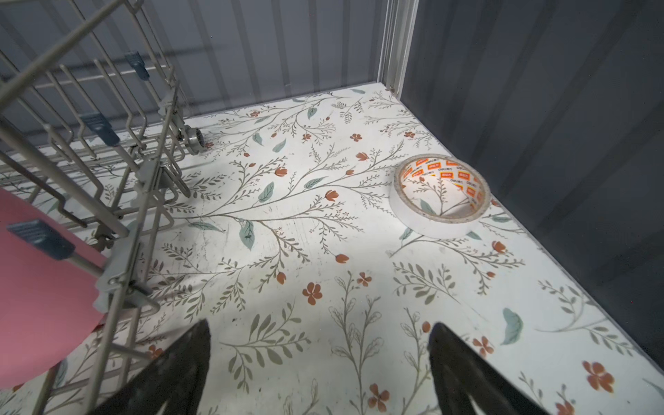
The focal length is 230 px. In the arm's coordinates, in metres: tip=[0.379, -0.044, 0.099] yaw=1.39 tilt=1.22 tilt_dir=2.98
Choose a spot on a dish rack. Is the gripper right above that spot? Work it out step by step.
Dish rack: pixel (54, 173)
Going straight down, the gripper lands at: (322, 376)
Offset right in the image ≈ -0.117 m
Offset up in the image ≈ 0.054 m
Image right, in the arm's axes = (cos(yaw), sin(yaw)) = (cos(1.39), sin(1.39)) = (0.180, 0.984)
Image up, in the arm's axes = (-sin(yaw), cos(yaw)) = (-0.984, 0.180)
Move = offset right × image right + offset up × image up = -0.117 × (0.180, 0.984) + 0.054 × (-0.984, 0.180) = (-0.074, -0.105) m
Target = tip + move = (0.379, -0.044) + (-0.074, -0.105) = (0.305, -0.149) m
Length of the move = √((-0.074)² + (-0.105)²) = 0.128 m
Lined up (within 0.02 m)? 0.128 ≥ 0.02, so no
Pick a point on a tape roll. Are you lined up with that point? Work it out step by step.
Tape roll: pixel (439, 192)
Going straight down, the gripper lands at: (322, 376)
Offset right in the image ≈ 0.132 m
Offset up in the image ≈ 0.155 m
Image right, in the arm's axes = (cos(yaw), sin(yaw)) = (cos(1.39), sin(1.39)) = (0.180, 0.984)
Image up, in the arm's axes = (-sin(yaw), cos(yaw)) = (-0.984, 0.180)
Move = offset right × image right + offset up × image up = 0.132 × (0.180, 0.984) + 0.155 × (-0.984, 0.180) = (-0.129, 0.158) m
Target = tip + move = (0.379, -0.044) + (-0.129, 0.158) = (0.250, 0.114) m
Length of the move = √((-0.129)² + 0.158²) = 0.204 m
Lined up (within 0.02 m)? 0.204 ≥ 0.02, so no
